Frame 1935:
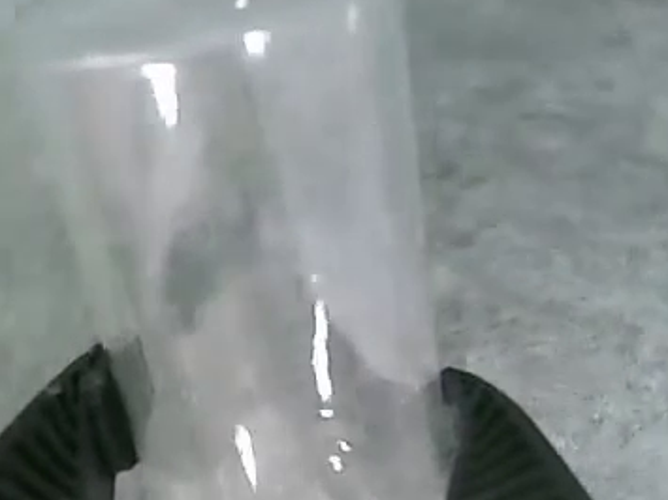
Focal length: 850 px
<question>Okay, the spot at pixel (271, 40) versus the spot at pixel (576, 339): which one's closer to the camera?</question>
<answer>the spot at pixel (271, 40)</answer>
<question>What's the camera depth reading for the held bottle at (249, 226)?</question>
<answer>about 5.7 inches</answer>
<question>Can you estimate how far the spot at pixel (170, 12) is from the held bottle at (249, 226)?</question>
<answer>about 1.5 inches</answer>
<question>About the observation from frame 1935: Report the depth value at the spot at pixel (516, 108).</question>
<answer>about 6.0 inches</answer>
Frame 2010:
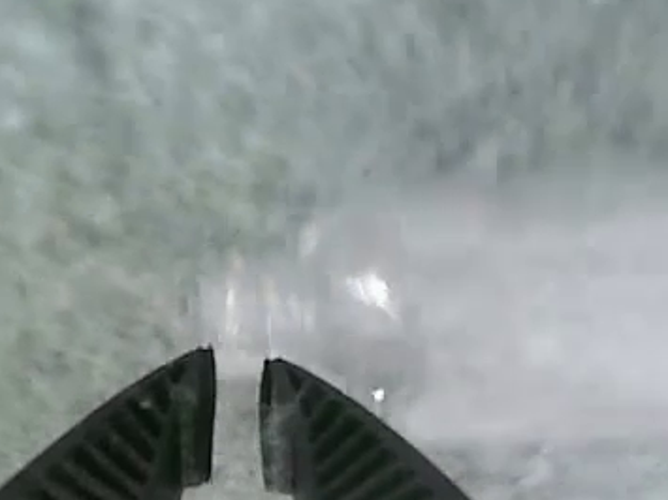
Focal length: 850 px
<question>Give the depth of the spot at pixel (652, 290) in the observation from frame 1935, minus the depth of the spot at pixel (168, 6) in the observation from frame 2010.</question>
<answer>1.3 inches</answer>
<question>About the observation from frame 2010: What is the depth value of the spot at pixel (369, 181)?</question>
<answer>about 5.9 inches</answer>
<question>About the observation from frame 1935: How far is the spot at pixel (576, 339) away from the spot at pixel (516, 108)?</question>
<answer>about 1.9 inches</answer>
